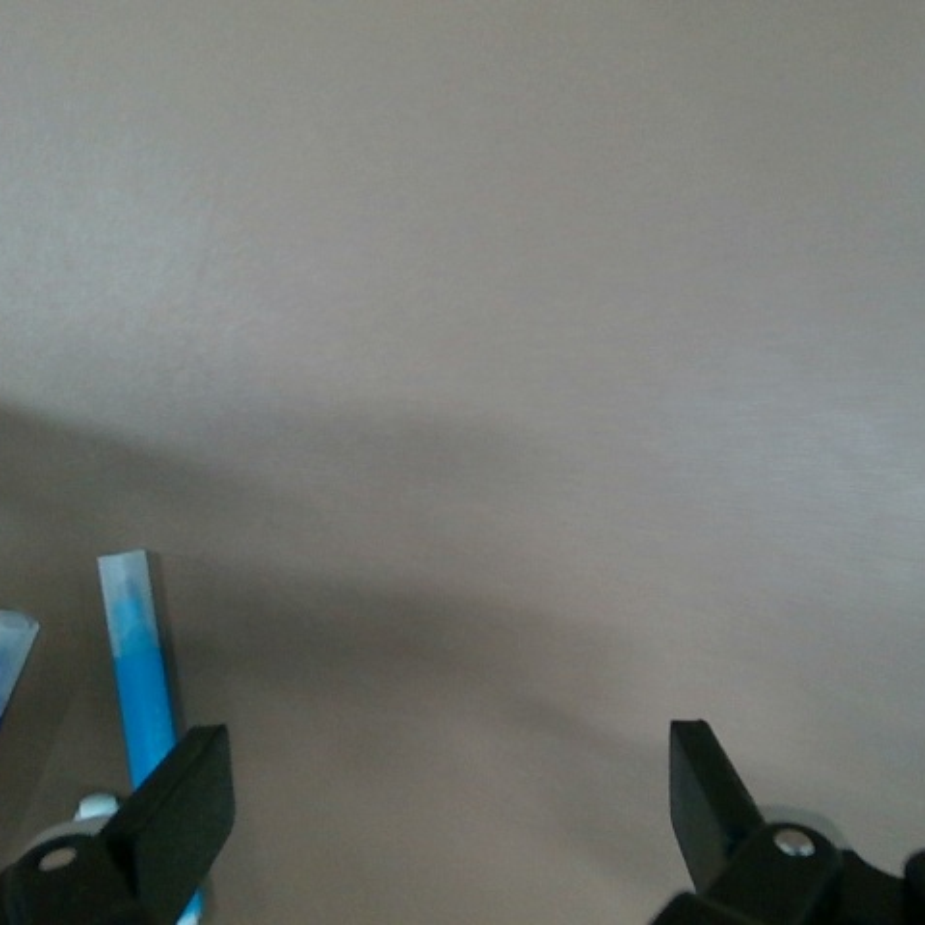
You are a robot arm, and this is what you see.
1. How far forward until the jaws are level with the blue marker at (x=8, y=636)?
9.0 cm
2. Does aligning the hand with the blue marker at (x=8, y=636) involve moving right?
no
